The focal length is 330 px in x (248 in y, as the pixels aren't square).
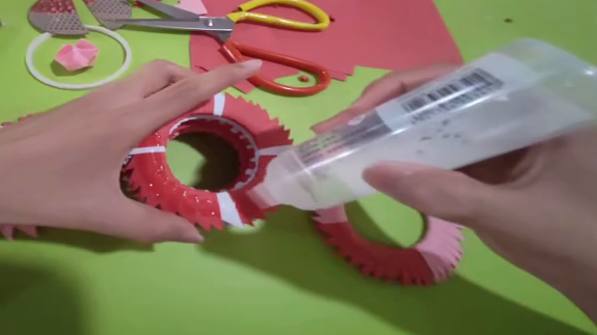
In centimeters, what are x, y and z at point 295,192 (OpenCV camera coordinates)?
(-0.2, 1.6, 18.9)

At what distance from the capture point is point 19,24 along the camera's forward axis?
20.0 cm

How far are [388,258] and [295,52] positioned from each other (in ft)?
0.740

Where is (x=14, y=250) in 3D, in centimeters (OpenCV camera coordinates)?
(-16.1, 7.1, 17.5)

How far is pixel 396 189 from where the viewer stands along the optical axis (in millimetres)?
148

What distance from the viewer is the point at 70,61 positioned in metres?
0.203

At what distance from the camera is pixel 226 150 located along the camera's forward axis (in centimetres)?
25.7

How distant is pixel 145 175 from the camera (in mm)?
176

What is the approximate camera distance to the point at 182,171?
241 millimetres

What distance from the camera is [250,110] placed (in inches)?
8.60

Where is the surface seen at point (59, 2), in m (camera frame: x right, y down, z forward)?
(-0.234, -0.217, 0.243)

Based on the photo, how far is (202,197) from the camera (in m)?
0.189

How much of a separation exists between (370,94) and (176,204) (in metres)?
0.121

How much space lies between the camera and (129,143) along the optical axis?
149mm
